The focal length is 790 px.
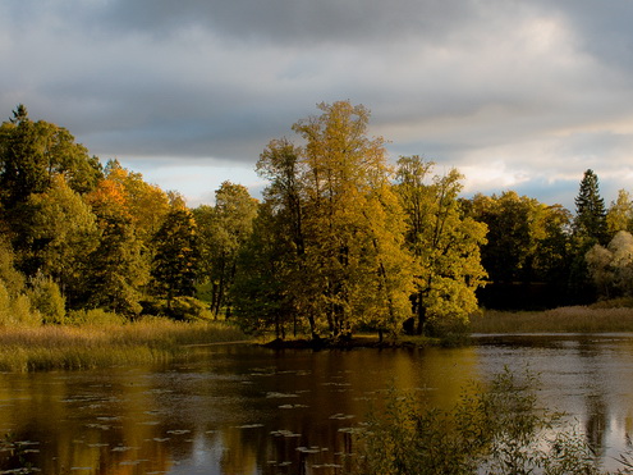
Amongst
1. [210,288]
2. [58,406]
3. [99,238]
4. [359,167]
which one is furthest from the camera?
[210,288]

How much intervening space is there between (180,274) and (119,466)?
157 ft

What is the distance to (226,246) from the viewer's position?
60351 mm

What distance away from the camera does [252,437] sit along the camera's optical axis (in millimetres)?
15440

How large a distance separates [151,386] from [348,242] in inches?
655

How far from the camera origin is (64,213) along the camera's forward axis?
55.4 meters

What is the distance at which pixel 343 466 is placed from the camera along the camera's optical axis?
12332 millimetres

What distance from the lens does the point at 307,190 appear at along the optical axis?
40.3 m

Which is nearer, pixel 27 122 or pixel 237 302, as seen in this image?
pixel 237 302

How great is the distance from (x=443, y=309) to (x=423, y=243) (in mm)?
3957

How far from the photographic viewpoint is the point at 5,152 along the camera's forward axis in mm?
59214

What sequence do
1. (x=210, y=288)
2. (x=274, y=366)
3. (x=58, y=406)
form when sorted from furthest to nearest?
1. (x=210, y=288)
2. (x=274, y=366)
3. (x=58, y=406)

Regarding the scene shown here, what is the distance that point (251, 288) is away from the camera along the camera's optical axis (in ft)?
135

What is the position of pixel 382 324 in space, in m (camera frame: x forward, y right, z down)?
(40.30, 3.40, 4.44)

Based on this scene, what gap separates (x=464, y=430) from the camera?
889 centimetres

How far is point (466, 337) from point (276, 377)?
63.7ft

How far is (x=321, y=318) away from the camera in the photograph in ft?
134

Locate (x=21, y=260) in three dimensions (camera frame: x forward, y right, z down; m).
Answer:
(55.33, -19.67, 1.56)

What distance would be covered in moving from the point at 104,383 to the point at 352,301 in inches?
648

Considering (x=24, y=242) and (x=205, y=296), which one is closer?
(x=24, y=242)

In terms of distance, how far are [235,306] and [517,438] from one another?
34665 millimetres

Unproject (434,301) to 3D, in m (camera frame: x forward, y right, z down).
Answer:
(43.37, 6.49, 3.53)

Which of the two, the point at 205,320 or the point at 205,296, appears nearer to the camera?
the point at 205,320
